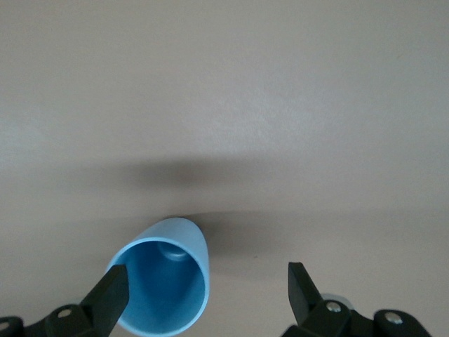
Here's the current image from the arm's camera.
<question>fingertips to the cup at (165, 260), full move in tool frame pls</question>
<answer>5.6 centimetres to the left, 5.8 centimetres down and 13.5 centimetres forward</answer>
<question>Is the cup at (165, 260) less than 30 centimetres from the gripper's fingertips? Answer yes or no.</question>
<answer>Yes</answer>
